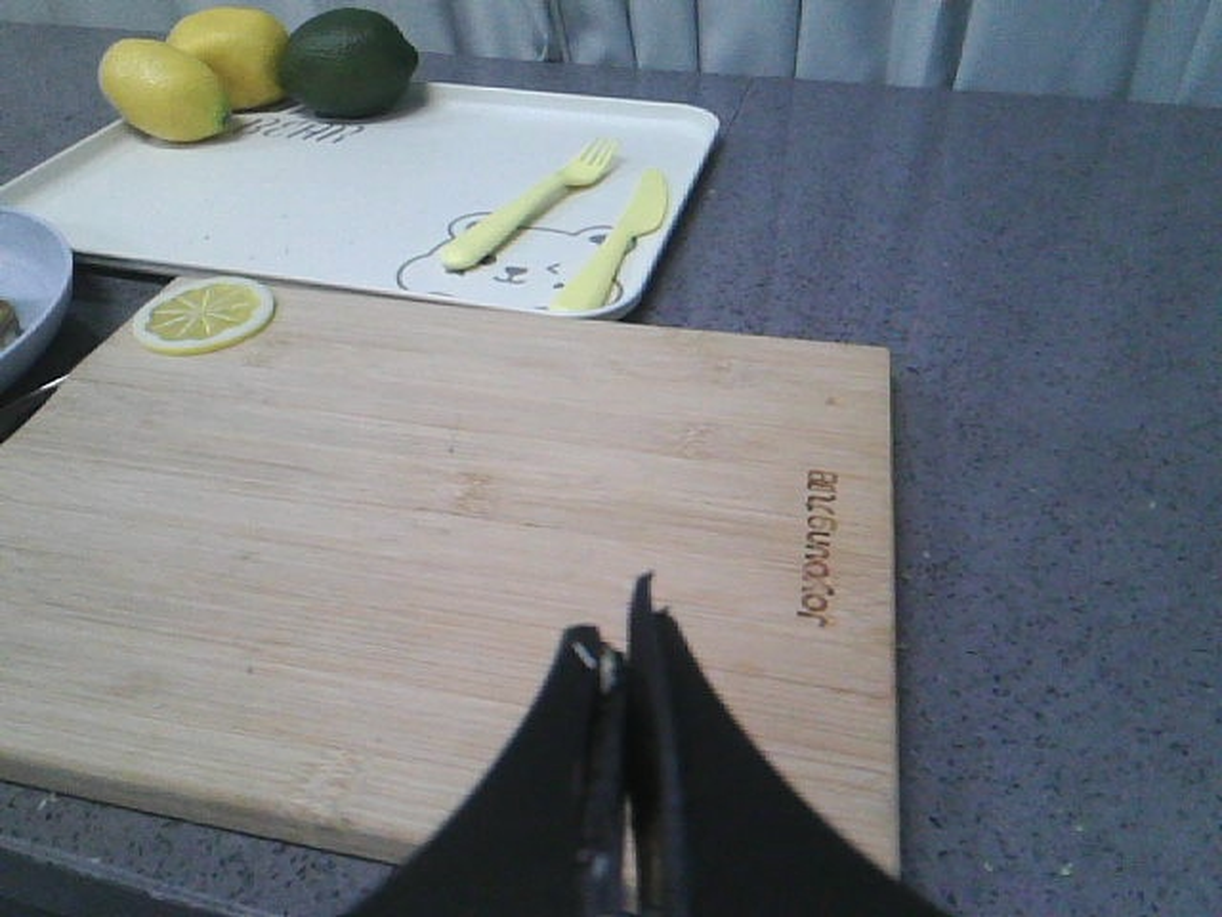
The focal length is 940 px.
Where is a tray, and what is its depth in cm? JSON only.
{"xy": [350, 205], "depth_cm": 52.9}
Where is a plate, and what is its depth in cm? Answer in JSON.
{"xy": [35, 256], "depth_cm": 45.5}
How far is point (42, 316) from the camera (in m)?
0.400
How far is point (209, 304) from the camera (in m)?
0.414
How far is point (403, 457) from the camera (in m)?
0.340
